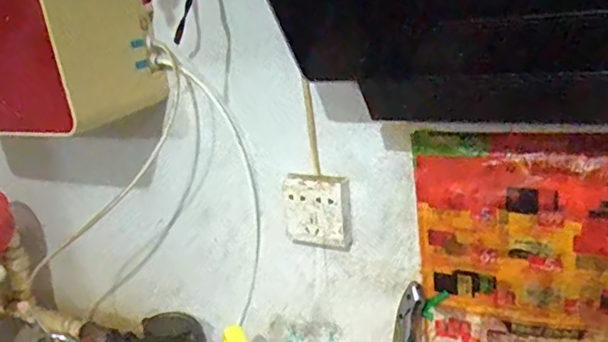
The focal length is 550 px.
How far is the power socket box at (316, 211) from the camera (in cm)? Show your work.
Endpoints: (321, 175), (321, 246)
Actual span ≈ 9.1 cm
Apparent span = 246 − 175 = 71 px
Depth = focal length × actual span ÷ apparent span = 550 × 9.1 ÷ 71 = 70.5 cm
